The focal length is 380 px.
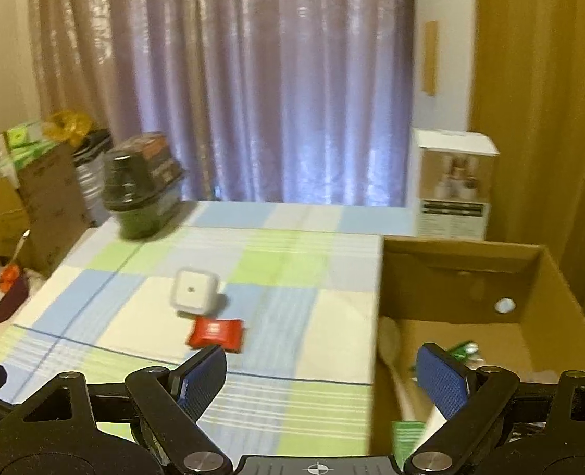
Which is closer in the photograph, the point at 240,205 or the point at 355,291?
the point at 355,291

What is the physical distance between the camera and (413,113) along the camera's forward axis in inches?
54.75

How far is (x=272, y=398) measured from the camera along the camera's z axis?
0.413 metres

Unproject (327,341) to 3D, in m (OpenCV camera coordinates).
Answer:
(0.044, 0.133, 0.487)

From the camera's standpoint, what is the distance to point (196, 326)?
49.5 cm

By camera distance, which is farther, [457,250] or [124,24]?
[124,24]

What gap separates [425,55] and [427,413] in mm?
973

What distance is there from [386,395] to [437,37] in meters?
0.922

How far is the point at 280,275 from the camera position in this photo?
24.26 inches

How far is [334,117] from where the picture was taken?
5.091 ft

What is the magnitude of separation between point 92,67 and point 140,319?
1.566 meters

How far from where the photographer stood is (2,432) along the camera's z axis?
5.3 centimetres

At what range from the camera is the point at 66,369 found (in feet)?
1.475

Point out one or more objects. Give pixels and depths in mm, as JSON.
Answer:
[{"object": "open brown cardboard box", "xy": [470, 271], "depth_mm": 446}, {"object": "wooden spoon", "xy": [394, 354], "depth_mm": 449}]

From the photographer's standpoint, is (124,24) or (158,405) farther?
(124,24)

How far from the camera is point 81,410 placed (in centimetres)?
6.7

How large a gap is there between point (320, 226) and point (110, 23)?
4.814 ft

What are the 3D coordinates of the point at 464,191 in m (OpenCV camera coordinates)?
(0.282, -0.078, 0.597)
